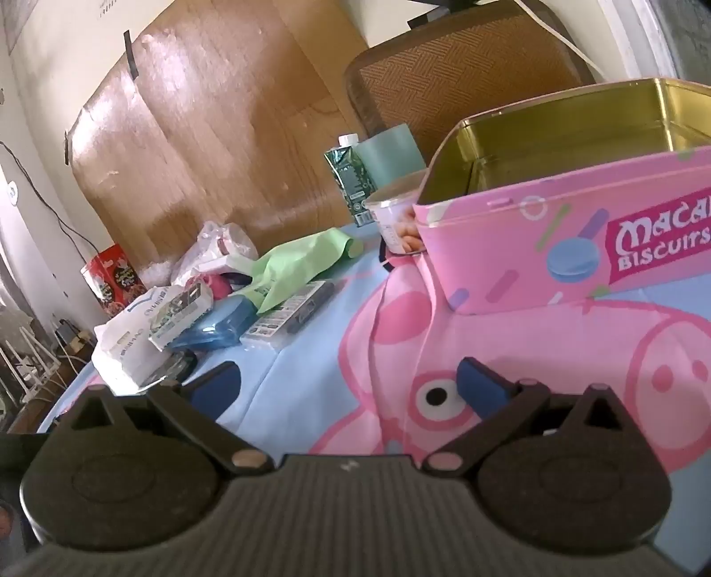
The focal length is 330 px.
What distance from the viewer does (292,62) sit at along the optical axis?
0.436 metres

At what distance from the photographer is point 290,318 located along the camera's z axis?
0.911 feet

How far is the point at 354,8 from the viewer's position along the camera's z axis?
37.9 centimetres

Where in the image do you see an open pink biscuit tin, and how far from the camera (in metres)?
(556, 249), 0.139 metres

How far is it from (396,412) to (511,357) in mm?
63

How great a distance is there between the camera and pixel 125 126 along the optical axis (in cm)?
55.2

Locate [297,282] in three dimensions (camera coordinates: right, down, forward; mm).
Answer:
(-48, -3, 326)

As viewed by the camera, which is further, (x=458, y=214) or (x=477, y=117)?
(x=477, y=117)

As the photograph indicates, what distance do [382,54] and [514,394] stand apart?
19.22 inches

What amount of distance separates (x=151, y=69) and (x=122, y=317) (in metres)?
0.494

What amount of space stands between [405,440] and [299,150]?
1.643 feet

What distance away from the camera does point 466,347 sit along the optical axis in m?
0.166

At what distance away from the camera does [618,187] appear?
0.106m

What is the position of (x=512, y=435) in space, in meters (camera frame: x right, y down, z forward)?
(0.038, 0.034, 0.064)

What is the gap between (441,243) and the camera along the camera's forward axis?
0.560ft

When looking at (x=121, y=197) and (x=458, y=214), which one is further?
(x=121, y=197)

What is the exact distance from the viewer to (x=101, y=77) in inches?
19.35

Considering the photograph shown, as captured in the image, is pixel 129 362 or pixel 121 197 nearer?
pixel 129 362
